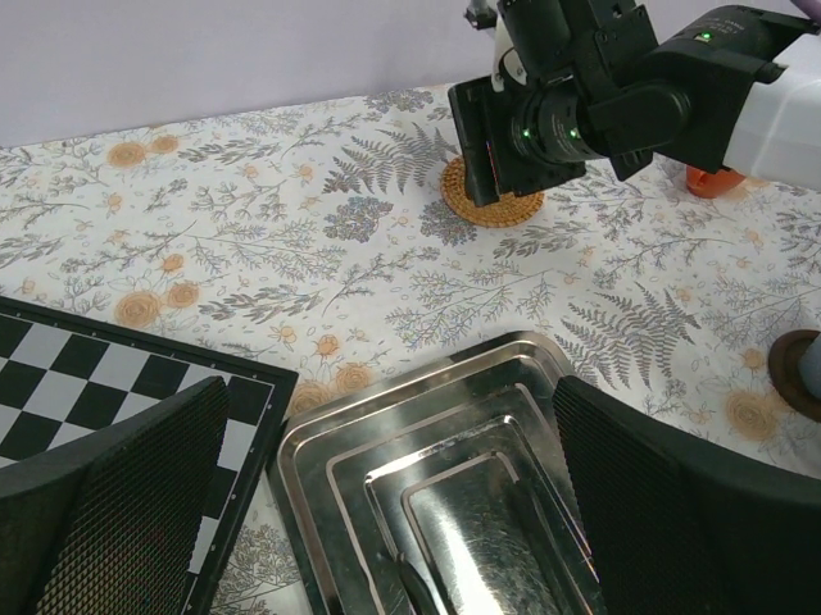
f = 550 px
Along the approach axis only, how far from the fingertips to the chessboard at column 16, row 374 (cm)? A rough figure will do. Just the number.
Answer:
16
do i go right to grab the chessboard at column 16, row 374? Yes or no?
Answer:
no
